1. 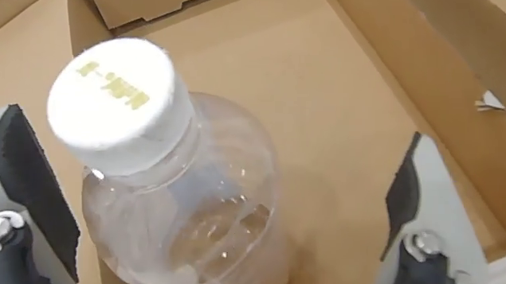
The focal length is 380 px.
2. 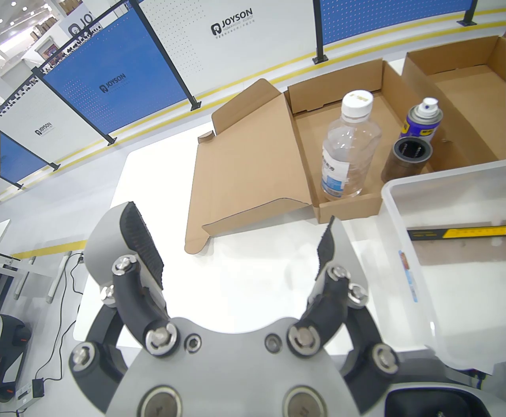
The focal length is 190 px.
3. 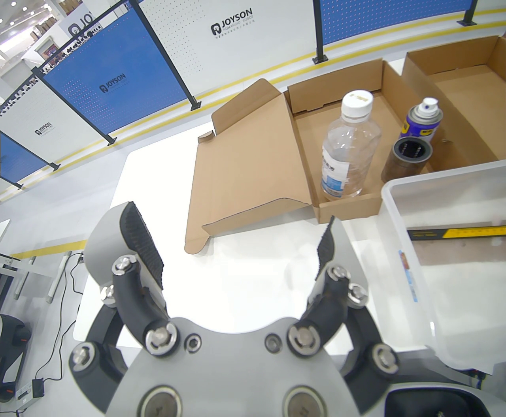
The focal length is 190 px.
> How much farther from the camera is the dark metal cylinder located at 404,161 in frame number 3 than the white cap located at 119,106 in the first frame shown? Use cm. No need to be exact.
18cm.
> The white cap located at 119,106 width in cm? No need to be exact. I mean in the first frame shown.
About 3cm.
